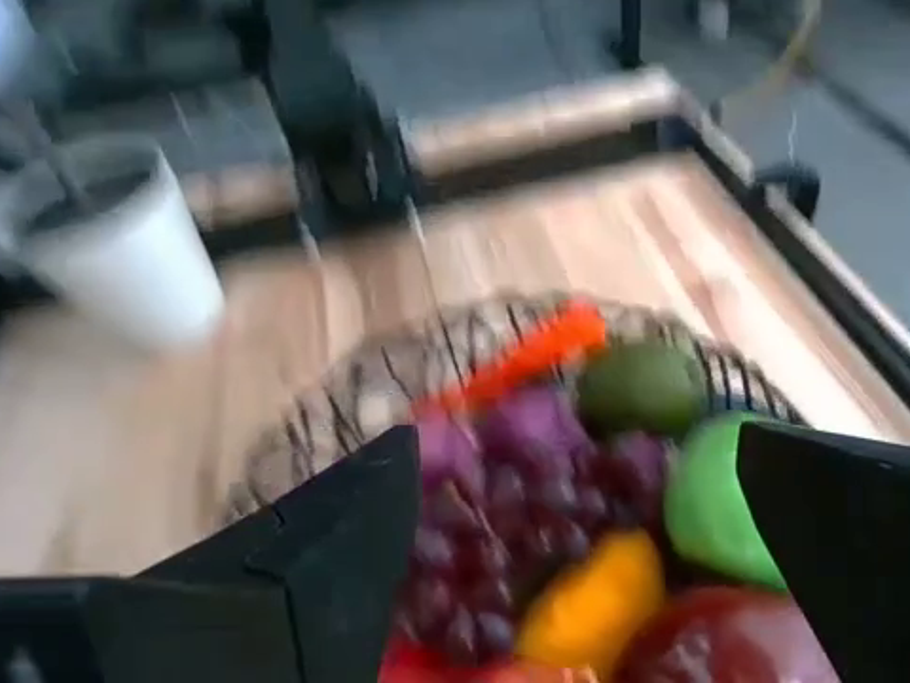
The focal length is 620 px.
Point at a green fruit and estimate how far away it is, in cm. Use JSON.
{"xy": [709, 520], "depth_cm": 25.3}
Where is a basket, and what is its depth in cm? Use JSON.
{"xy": [414, 361], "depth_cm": 39.6}
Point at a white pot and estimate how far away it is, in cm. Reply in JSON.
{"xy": [120, 258], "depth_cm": 46.2}
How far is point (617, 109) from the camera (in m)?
0.740
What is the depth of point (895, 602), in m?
0.069
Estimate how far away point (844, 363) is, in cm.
46.4
